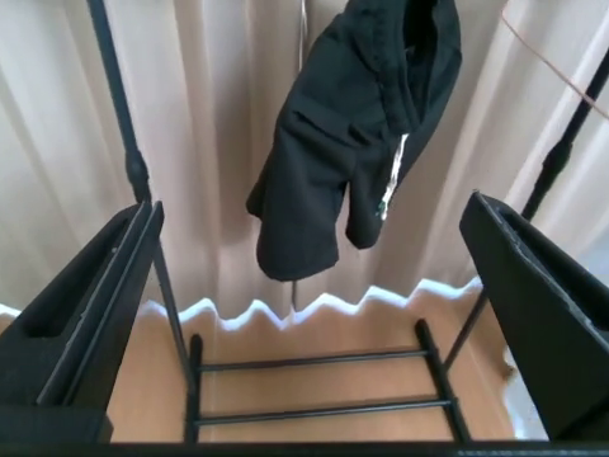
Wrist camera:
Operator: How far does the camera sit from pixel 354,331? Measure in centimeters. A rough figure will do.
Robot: It's about 143cm away.
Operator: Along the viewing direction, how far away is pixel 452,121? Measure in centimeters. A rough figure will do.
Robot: Around 102cm.
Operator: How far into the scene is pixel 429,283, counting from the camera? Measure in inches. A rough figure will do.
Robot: The camera is 58in from pixel 429,283.
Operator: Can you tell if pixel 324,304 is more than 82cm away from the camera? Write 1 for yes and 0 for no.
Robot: 1
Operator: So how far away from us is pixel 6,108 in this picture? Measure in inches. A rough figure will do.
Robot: Somewhere near 36in.
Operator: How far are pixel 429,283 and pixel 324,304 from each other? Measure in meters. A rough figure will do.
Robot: Just about 0.38m.
